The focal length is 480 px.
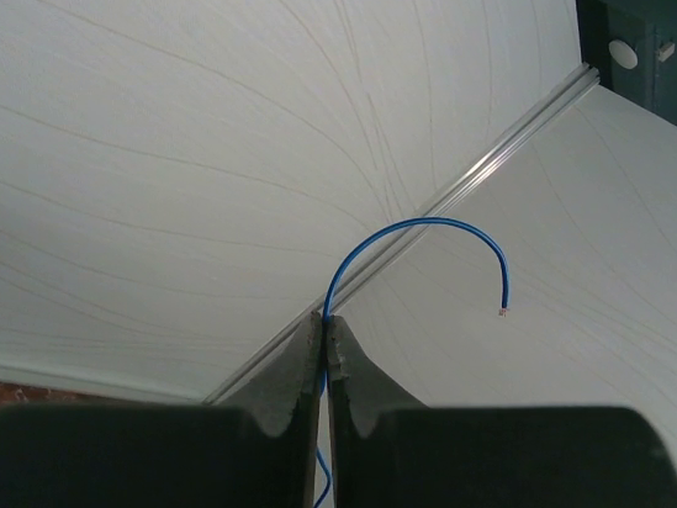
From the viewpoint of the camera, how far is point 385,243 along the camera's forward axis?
0.88 metres

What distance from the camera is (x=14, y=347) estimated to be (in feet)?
2.10

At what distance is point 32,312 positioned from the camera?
618 millimetres

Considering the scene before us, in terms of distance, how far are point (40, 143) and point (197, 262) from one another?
0.27 metres

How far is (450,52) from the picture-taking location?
0.66 metres

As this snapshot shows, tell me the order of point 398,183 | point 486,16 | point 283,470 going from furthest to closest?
point 398,183, point 486,16, point 283,470

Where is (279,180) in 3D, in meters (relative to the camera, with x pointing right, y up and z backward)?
(-0.082, 0.100, -0.664)

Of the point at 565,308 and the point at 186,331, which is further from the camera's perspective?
the point at 186,331

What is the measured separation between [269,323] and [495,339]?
0.40m

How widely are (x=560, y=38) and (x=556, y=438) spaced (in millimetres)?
853

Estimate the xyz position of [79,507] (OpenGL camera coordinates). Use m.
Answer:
(-0.016, -0.016, -0.029)

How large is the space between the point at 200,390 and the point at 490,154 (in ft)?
2.30

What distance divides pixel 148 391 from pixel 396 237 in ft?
1.72

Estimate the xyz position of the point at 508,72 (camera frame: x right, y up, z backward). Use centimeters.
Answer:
(25.7, 27.5, -73.8)

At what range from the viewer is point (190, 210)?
2.052ft

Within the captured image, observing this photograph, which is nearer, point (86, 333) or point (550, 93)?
point (86, 333)

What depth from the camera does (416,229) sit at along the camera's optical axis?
87.8 centimetres

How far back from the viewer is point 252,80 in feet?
1.79

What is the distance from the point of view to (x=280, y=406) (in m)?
0.08

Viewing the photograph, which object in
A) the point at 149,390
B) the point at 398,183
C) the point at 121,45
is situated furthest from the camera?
the point at 149,390

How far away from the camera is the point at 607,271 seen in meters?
0.71

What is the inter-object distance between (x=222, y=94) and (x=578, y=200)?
565 millimetres
